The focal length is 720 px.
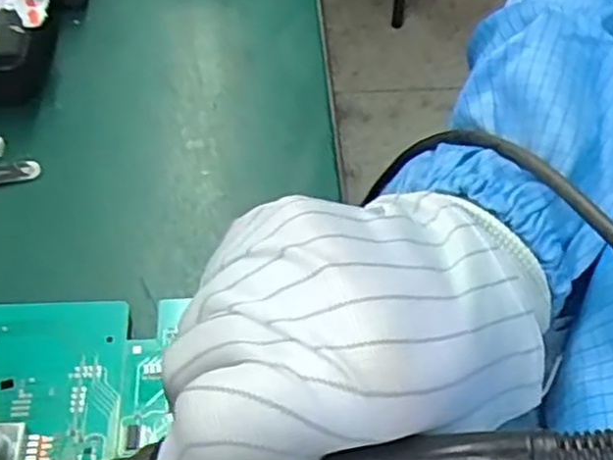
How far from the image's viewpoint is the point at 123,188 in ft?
1.086

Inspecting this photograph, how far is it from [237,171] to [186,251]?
50mm

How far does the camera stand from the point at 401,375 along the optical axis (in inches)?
6.49

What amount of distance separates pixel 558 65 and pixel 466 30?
1346mm

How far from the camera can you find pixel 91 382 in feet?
0.879

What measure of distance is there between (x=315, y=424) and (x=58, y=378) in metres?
0.145

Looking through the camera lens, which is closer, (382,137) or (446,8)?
(382,137)

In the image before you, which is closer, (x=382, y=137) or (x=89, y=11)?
(x=89, y=11)

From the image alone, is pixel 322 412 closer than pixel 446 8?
Yes

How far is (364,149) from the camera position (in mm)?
1312

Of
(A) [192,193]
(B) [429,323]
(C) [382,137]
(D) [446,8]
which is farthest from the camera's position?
(D) [446,8]

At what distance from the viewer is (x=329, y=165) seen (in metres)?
0.336

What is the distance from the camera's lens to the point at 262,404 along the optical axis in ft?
0.519

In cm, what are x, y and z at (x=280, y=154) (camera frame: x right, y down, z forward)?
(-1.3, -3.6, 34.3)

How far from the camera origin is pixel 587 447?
0.154 m

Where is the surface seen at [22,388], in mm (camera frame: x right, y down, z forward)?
(-106, 59, 265)

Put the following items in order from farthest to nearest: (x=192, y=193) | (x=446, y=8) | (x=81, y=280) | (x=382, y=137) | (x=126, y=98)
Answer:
(x=446, y=8)
(x=382, y=137)
(x=126, y=98)
(x=192, y=193)
(x=81, y=280)

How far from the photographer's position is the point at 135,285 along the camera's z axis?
298 millimetres

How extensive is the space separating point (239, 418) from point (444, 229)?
93 mm

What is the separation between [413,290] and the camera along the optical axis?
7.25 inches

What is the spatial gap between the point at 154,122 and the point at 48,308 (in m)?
0.117

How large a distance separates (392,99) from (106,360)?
116.9cm

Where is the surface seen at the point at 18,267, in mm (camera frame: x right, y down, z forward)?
(-121, 16, 296)
